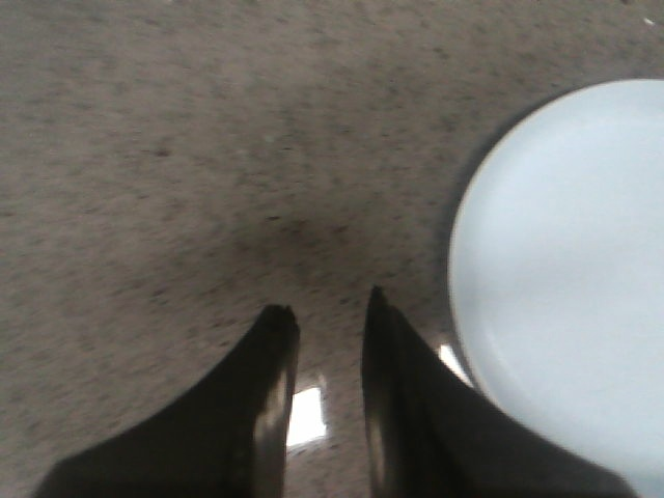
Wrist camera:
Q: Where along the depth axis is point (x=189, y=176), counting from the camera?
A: 0.246 meters or so.
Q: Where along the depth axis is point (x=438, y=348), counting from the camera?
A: 0.235 meters or so.
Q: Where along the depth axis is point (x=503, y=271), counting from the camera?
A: 0.234 meters or so.
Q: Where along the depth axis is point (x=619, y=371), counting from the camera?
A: 0.229 meters or so.
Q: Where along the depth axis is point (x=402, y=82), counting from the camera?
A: 0.248 meters or so.
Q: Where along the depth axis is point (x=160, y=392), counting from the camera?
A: 0.236 meters or so.
